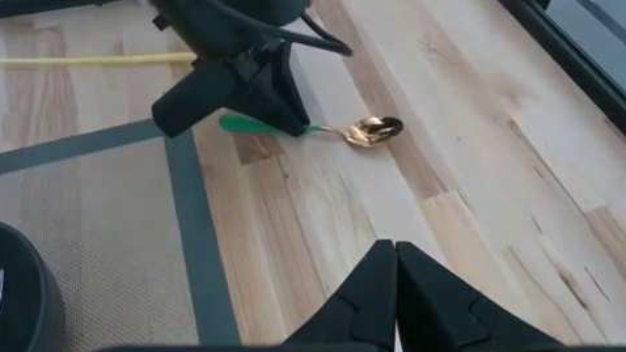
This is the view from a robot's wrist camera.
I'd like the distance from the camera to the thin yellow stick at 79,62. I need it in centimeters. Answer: 46.9
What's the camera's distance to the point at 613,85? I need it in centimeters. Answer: 39.9
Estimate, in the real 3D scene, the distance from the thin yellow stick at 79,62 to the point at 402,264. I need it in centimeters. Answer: 48.2
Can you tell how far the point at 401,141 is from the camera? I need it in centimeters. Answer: 38.9
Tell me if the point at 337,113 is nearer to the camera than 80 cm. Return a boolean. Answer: true
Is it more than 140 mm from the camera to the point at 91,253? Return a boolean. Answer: true
